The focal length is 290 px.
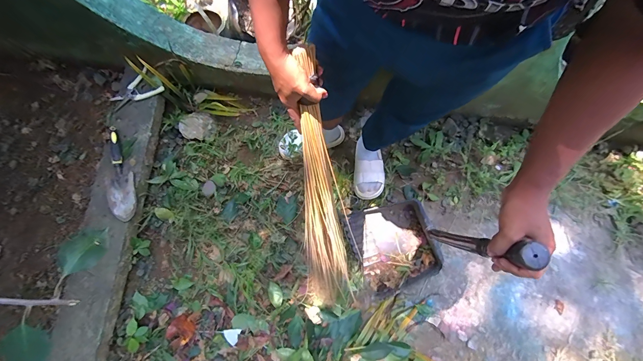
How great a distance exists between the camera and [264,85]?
110.1cm

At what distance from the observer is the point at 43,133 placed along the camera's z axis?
3.282ft

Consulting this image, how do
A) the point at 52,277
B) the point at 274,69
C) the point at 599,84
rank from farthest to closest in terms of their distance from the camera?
1. the point at 52,277
2. the point at 274,69
3. the point at 599,84

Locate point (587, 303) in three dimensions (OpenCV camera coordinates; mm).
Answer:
(878, 405, 971)

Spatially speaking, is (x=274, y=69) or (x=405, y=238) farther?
(x=405, y=238)

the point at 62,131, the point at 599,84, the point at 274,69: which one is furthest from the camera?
the point at 62,131

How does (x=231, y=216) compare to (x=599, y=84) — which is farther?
(x=231, y=216)

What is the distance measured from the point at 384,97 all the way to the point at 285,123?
1.472 feet

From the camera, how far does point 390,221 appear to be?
955 mm

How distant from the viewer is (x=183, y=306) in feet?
3.16

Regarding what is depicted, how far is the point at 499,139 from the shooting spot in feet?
3.47

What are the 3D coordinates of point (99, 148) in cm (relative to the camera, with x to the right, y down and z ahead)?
(-76.0, -10.9, 100.8)

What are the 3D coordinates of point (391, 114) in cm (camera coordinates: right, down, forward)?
(17.8, -16.6, 74.4)

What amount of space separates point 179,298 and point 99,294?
8.61 inches

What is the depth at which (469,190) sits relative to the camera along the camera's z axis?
1036 millimetres

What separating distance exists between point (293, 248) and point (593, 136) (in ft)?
2.71

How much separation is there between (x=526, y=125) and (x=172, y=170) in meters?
1.25

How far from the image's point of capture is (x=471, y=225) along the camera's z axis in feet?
3.37

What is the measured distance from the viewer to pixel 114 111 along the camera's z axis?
987mm

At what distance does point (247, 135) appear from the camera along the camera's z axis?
1083 mm

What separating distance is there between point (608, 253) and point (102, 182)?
1679 mm

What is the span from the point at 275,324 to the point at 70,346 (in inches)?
22.39

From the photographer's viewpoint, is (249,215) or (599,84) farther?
(249,215)
